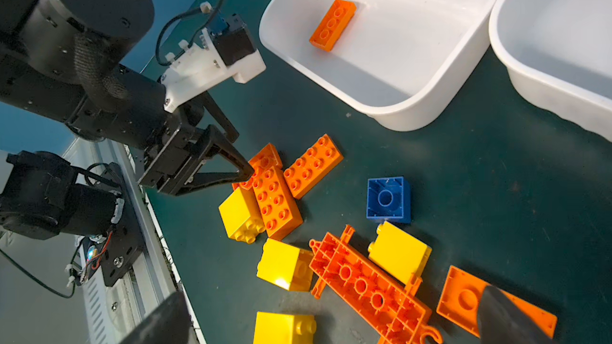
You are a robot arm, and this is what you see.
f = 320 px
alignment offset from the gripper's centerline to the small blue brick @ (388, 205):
Right by 54 millimeters / down by 84 millimeters.
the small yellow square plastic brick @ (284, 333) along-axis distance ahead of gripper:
95 millimeters.
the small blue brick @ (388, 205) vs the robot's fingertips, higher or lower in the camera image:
Higher.
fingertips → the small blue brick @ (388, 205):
175 millimeters.
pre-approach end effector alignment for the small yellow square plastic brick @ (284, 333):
Left by 31 millimeters / down by 165 millimeters.
